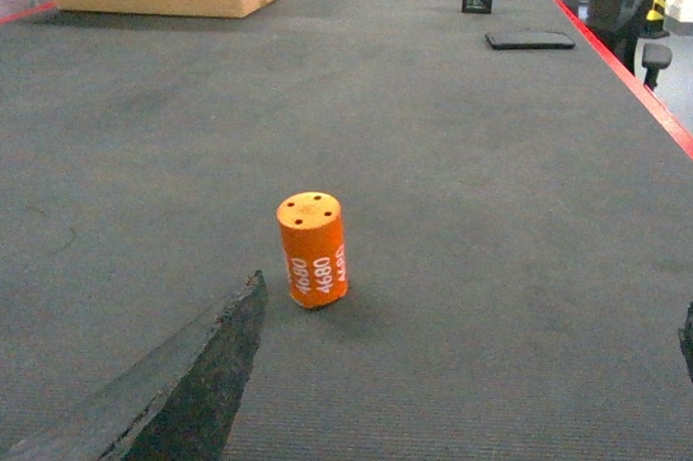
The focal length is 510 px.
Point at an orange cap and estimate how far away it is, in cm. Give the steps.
Position in the image: (313, 249)
Edge pixels: (305, 192), (325, 305)
Size in the image = sqrt((325 - 305)**2 + (305 - 192)**2) = 115 px
True size ~ 8.9 cm
Depth = focal length * true size / size in the image = 510 * 8.9 / 115 = 39.5 cm
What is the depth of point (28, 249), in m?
0.448
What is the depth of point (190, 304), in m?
0.395
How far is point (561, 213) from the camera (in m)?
0.513
